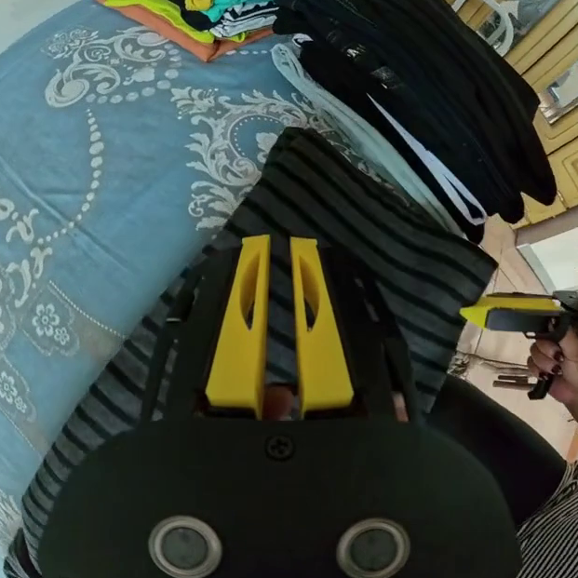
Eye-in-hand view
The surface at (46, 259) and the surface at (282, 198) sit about 29.2 cm from each other.
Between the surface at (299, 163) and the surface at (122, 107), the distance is 27.3 cm.
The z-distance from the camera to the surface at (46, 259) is 22.7 cm.
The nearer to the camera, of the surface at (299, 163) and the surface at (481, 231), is the surface at (299, 163).
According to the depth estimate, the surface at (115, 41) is 26.3 cm from the camera.
